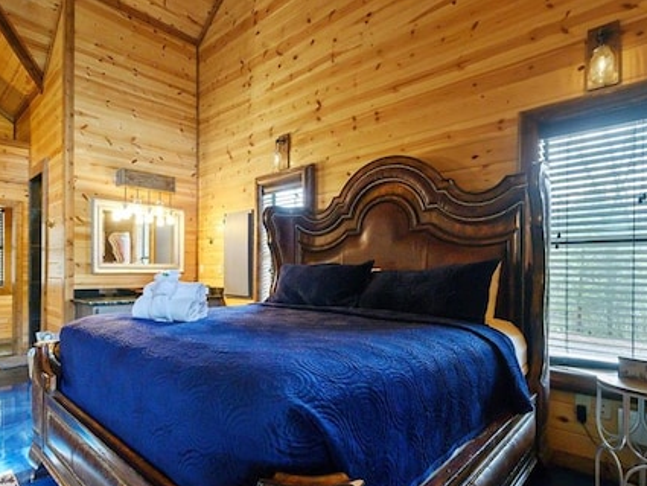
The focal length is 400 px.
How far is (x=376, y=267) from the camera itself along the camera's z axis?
122 inches

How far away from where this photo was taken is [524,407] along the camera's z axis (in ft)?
6.34

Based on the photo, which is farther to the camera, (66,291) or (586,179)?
(66,291)

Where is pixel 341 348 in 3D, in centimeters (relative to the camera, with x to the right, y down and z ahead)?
(6, 37, 139)

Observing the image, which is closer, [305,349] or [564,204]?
[305,349]

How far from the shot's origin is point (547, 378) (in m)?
2.39

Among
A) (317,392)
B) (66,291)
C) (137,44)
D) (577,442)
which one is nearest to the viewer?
(317,392)

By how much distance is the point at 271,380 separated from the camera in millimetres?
1019

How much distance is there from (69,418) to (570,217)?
2.93m

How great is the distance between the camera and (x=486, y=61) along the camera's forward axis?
292 cm

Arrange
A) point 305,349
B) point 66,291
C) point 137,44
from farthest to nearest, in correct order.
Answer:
point 137,44
point 66,291
point 305,349

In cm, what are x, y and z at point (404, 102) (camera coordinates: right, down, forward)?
(59, -107, 331)

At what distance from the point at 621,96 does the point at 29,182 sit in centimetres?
609

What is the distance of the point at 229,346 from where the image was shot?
1.39 metres

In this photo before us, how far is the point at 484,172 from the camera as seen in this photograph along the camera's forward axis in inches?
114

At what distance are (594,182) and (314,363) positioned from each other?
220cm

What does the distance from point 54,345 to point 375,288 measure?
1972 millimetres

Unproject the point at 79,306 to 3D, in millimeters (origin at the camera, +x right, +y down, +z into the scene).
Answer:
(-2388, 625, 3654)

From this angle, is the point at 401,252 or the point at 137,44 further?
the point at 137,44

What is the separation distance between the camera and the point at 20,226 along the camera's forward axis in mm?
5117

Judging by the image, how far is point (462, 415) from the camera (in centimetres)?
153

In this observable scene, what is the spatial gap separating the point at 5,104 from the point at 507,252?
628 cm

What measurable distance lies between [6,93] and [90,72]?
6.14 ft
